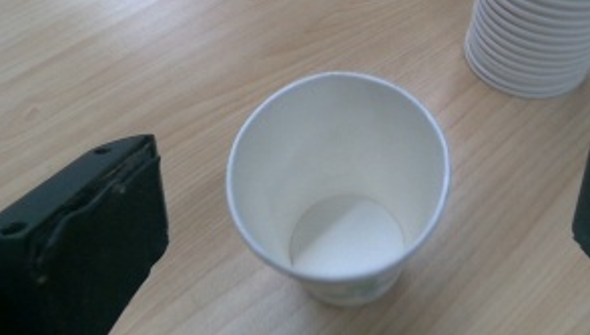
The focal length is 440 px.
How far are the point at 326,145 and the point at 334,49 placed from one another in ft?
0.352

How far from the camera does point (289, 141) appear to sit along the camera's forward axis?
6.82 inches

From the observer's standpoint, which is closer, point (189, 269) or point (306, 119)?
point (306, 119)

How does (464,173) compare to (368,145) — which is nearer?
(368,145)

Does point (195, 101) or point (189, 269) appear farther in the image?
point (195, 101)

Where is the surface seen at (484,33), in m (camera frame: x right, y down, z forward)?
(0.102, -0.072, 0.222)

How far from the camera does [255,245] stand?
12.6 cm

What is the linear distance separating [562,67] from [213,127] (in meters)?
0.190

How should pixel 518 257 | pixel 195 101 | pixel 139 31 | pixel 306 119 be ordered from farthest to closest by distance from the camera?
pixel 139 31 > pixel 195 101 > pixel 518 257 > pixel 306 119

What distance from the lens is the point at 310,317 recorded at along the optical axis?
19.2 cm

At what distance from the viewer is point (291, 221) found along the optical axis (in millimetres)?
210

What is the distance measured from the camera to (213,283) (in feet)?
0.676

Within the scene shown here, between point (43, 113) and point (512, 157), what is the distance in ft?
0.887

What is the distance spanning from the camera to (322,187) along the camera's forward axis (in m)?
0.211

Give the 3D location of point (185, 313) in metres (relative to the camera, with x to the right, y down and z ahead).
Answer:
(-0.048, 0.065, 0.201)

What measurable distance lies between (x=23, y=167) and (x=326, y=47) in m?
0.186

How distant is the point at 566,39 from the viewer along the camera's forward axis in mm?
192

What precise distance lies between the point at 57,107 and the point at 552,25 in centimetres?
27.7

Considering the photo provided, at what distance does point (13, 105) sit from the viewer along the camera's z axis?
0.928ft

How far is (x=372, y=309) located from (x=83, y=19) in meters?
0.276

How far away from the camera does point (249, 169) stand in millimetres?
154

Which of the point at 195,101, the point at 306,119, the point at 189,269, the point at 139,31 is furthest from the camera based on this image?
the point at 139,31

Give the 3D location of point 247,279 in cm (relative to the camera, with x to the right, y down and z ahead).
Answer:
(-2.1, 5.1, 20.5)
